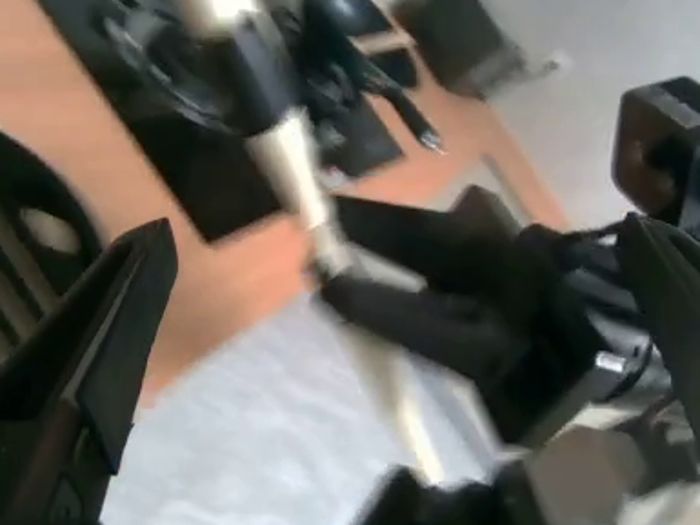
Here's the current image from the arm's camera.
Let me know the depth of the spot at pixel <71, 33>.
=> Maybe 24.9 inches.
At what distance from the camera does the spot at pixel <68, 55> appear?
=> Close to 24.5 inches.
Estimate the distance between the camera and the spot at pixel <150, 122>.
=> Close to 26.5 inches.
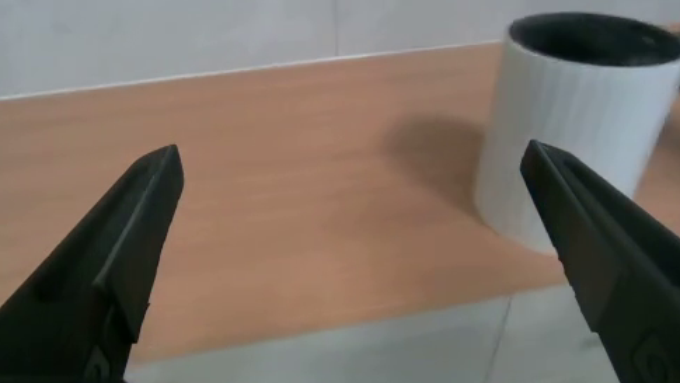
Let me know the depth of the white holder at <575, 132>.
=> Maybe 15.3 inches.
At what distance from the camera does the spot at pixel <651, 313> appear?
=> Close to 3.2 inches.
Estimate the distance between the camera and the spot at pixel <174, 32>.
=> Close to 30.9 inches.
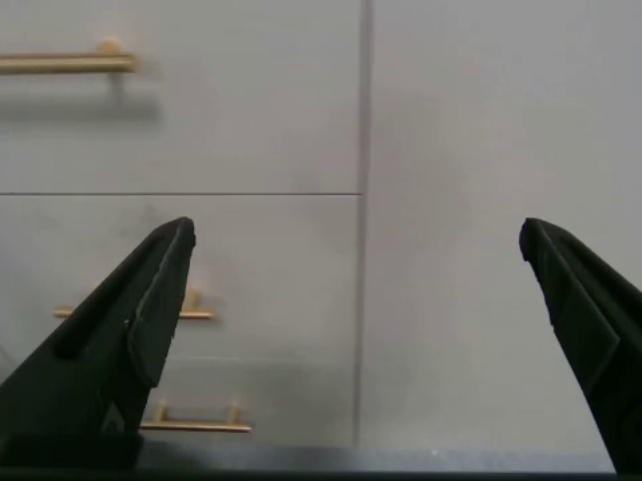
Let me know the depth of the drawer fronts at <131, 134>.
=> Maybe 12.2 inches.
At what distance from the camera does the spot at pixel <142, 82> appear?
=> Close to 11.1 inches.
Estimate the distance between the camera and the spot at pixel <503, 436>.
=> Close to 25.9 inches.
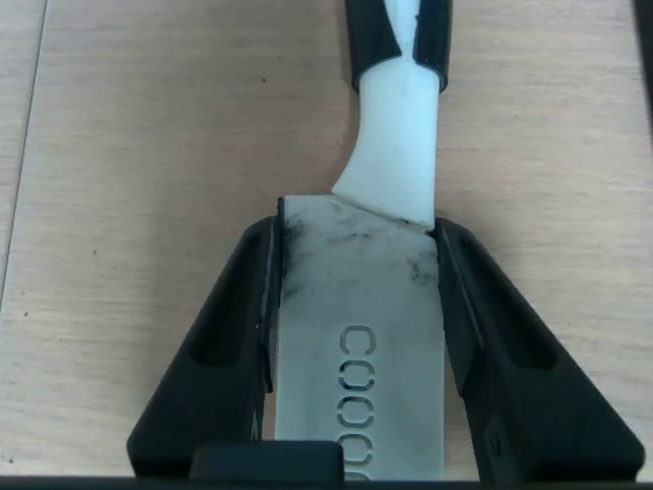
Let me know the depth of the spot at pixel <265, 206>.
=> Maybe 6.0 inches.
At what distance from the camera does the spot at pixel <494, 102> appear?
=> Close to 6.0 inches.
Estimate the distance between the camera and the spot at pixel <355, 191>.
=> Close to 5.3 inches.
